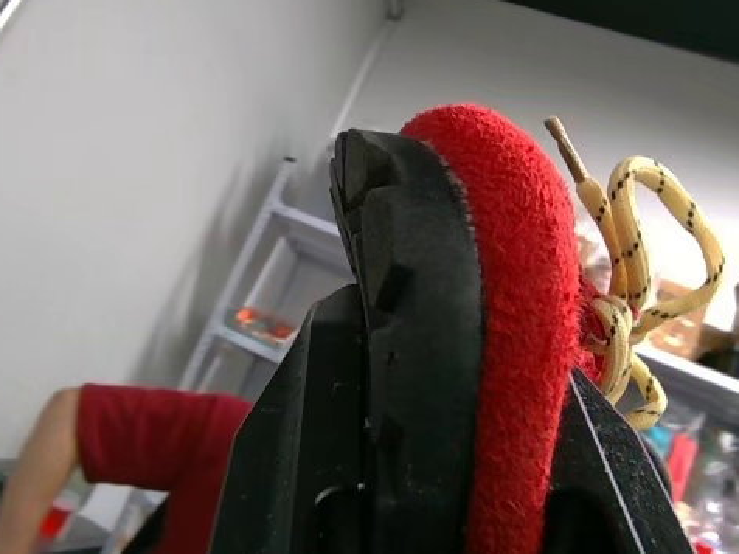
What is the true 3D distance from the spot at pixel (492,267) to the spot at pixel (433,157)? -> About 1.7cm
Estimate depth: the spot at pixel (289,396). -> About 7.0cm
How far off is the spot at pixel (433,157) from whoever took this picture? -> About 7.2cm
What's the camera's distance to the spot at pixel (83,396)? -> About 94.1cm
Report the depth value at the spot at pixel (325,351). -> About 7.4cm
